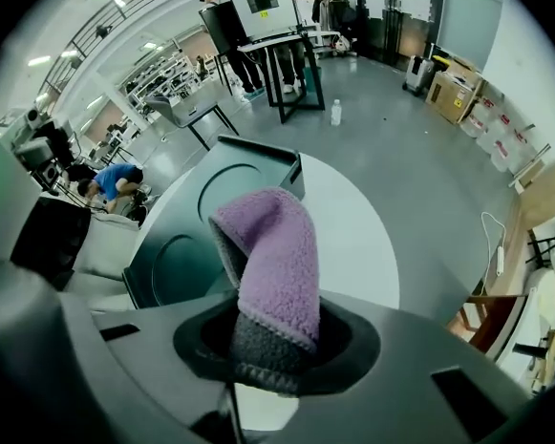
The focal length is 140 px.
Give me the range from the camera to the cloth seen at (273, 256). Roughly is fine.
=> 79 millimetres
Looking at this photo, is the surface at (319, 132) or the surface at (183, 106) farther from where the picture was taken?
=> the surface at (183, 106)
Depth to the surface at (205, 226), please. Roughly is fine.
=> 145 millimetres
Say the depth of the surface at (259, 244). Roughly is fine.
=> 93 millimetres
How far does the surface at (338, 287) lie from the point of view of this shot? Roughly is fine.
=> 164 millimetres
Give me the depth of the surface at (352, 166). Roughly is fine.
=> 944 millimetres
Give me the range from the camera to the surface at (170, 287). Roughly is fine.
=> 130 millimetres
